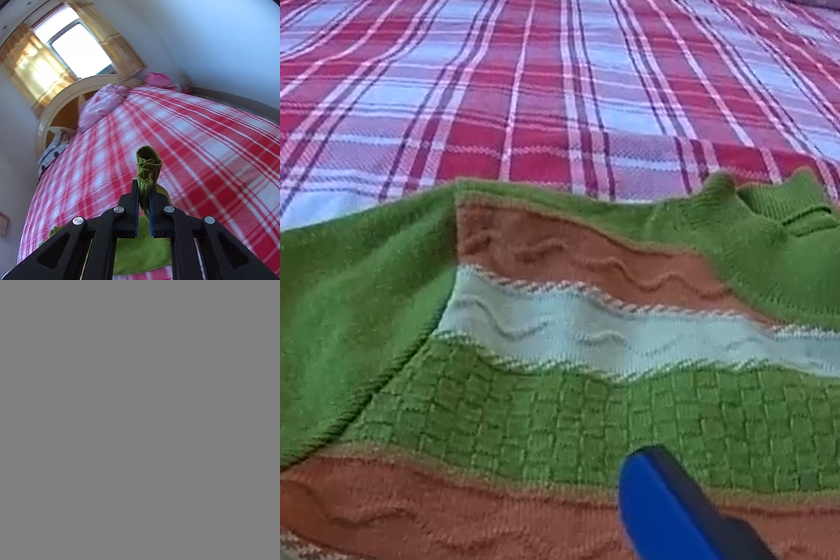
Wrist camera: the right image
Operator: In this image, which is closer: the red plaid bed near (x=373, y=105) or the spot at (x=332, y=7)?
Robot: The red plaid bed near (x=373, y=105).
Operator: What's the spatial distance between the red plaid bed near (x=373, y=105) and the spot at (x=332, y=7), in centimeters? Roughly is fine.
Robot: Around 37 cm.
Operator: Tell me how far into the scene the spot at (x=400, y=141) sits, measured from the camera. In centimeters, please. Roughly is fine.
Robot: Around 32 cm.
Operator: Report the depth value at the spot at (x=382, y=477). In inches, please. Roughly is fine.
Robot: Around 6 in.
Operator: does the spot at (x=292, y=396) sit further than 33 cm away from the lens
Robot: No.
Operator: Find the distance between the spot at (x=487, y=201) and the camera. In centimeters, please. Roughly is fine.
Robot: Around 24 cm.
